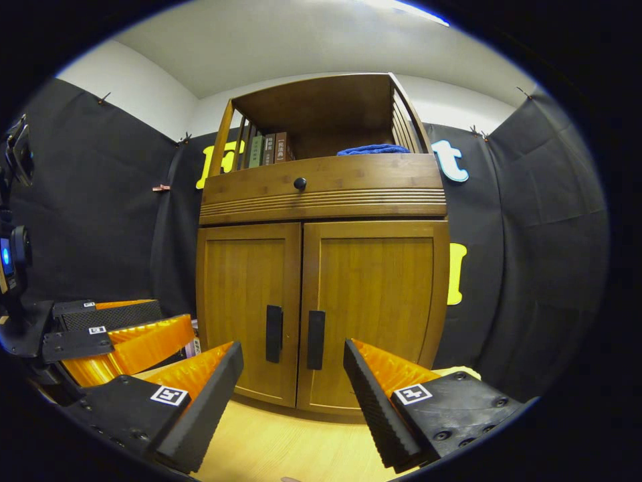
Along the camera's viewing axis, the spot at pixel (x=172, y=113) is 47.1 in out.
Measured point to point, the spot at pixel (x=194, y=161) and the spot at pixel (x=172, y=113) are 35.6 in apart.
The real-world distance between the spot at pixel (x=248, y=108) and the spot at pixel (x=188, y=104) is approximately 58.4 in.
